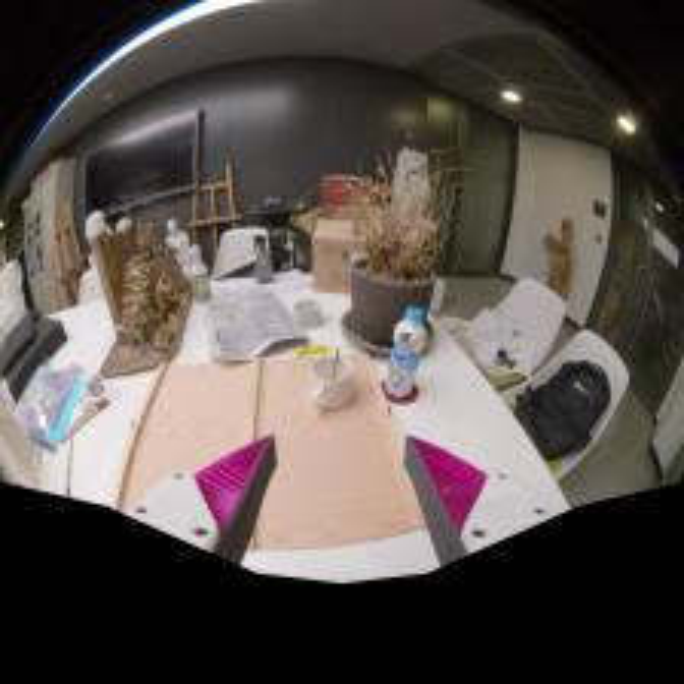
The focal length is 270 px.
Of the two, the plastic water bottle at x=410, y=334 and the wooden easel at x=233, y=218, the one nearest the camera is the plastic water bottle.
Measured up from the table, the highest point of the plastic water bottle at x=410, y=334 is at 19.4 centimetres.
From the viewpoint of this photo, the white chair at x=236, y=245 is 176.9 centimetres away.
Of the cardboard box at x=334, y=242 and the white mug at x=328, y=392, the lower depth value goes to the white mug.
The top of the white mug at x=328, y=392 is 8.1 centimetres above the table.
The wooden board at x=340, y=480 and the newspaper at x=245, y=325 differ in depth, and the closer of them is the wooden board.
